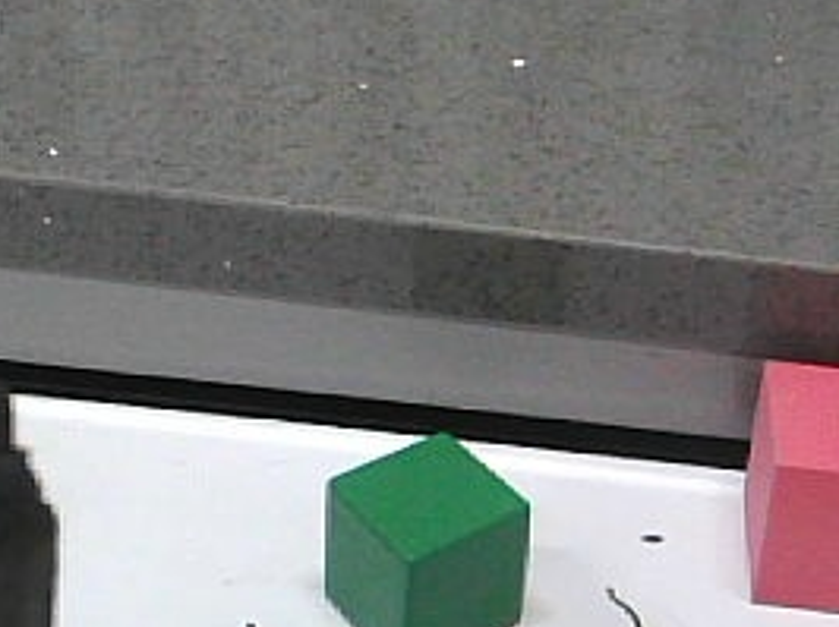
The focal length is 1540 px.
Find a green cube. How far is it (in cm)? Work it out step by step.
Location: (430, 534)
Edge pixels: (333, 597), (525, 501)
Apparent span = √((525 − 333)² + (597 − 501)²) = 215 px
Physical span ≈ 7.2 cm
Depth = focal length × physical span ÷ apparent span = 1540 × 7.2 ÷ 215 = 51.6 cm
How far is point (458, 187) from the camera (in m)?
0.583
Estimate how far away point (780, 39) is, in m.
0.738
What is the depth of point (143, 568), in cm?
52.4
